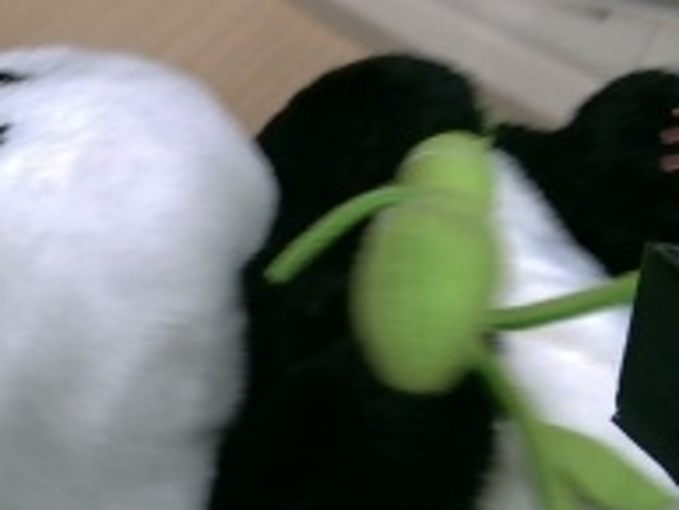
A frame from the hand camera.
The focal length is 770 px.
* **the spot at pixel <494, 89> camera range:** 19.5 cm
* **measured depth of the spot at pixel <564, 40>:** 18.0 cm
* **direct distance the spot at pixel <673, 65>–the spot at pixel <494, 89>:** 3.8 cm
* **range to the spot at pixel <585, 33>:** 17.8 cm
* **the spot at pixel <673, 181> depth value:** 17.0 cm
